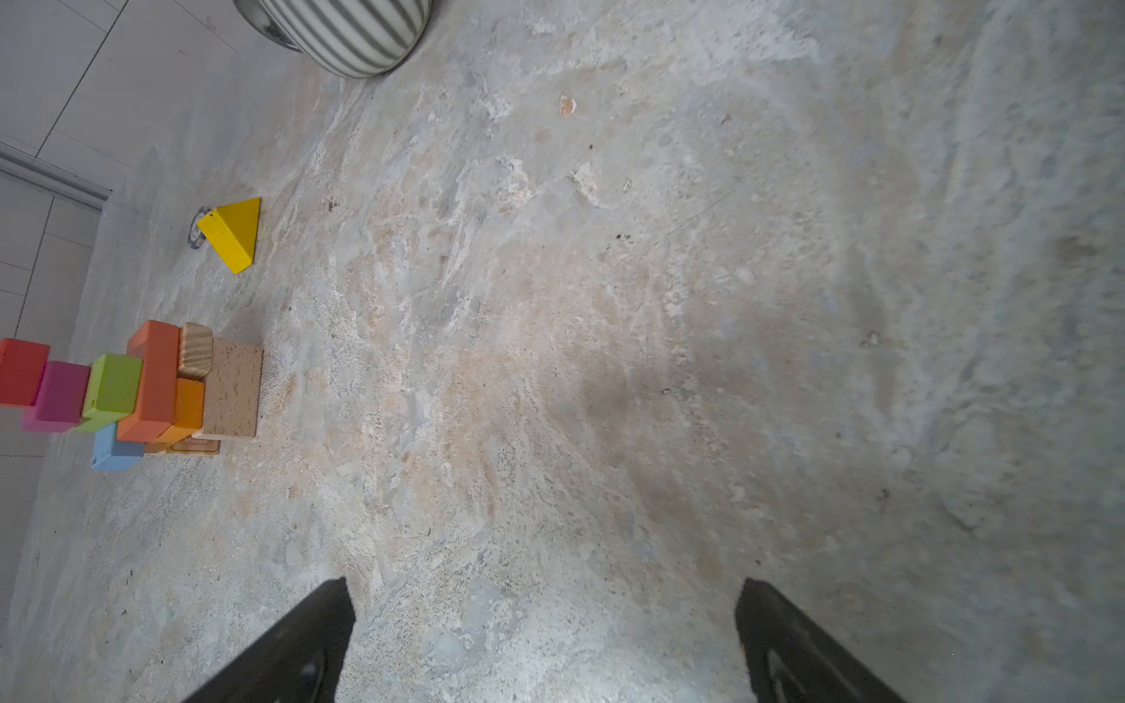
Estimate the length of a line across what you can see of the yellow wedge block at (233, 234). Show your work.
Actual size: about 3.9 cm
Endpoints: (215, 249), (257, 218)
Size in pixels = sqrt((257 - 215)^2 + (249 - 218)^2) = 52 px
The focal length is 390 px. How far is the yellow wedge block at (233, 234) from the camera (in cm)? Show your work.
Depth = focal length * actual size / size in pixels = 390 * 3.9 / 52 = 29.2 cm
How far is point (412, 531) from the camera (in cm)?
17.9
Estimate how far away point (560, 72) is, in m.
0.184
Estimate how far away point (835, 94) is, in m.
0.124
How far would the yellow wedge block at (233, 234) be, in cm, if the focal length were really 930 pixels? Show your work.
Depth = focal length * actual size / size in pixels = 930 * 3.9 / 52 = 69.8 cm
